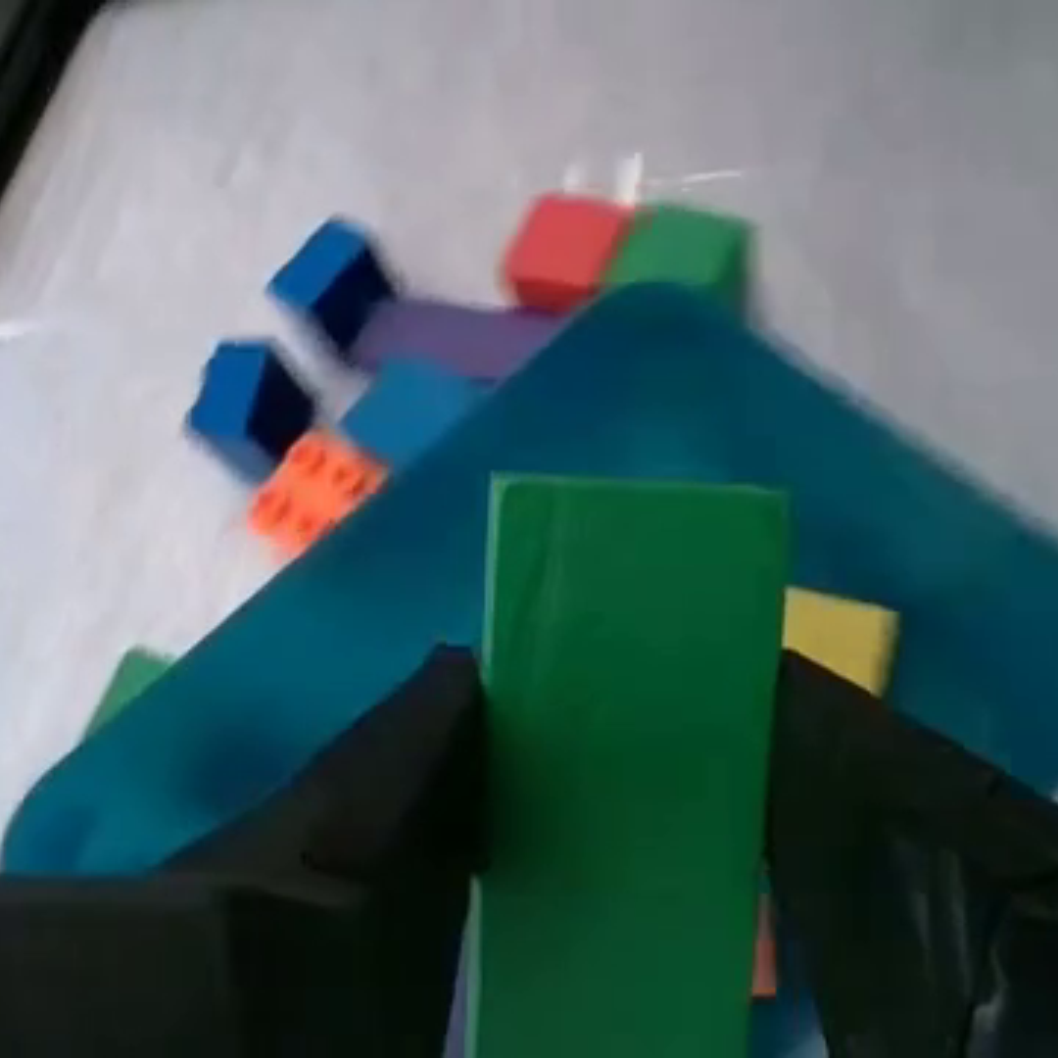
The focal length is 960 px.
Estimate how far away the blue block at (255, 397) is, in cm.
28.1
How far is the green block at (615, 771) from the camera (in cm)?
9.0
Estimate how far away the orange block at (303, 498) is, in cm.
25.7
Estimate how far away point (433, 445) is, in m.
0.21
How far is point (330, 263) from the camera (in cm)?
28.2
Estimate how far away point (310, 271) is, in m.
0.28
